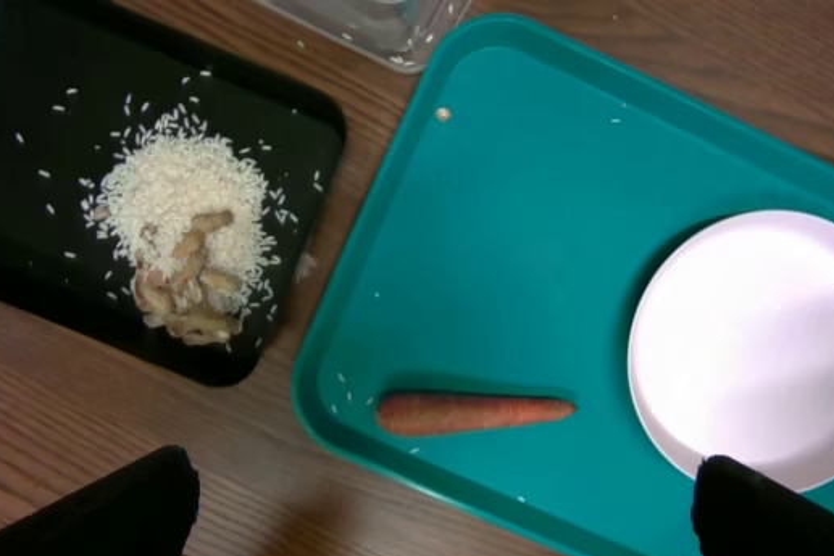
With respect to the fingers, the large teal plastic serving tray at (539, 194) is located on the right.
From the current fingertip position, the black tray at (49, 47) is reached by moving 10.0 inches left, 2.6 inches up and 11.6 inches forward.
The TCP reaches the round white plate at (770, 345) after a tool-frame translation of 8.6 inches right, 4.6 inches down and 9.1 inches forward.
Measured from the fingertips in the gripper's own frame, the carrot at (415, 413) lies 0.8 inches left, 5.6 inches down and 7.6 inches forward.
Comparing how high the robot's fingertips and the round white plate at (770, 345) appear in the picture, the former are lower.
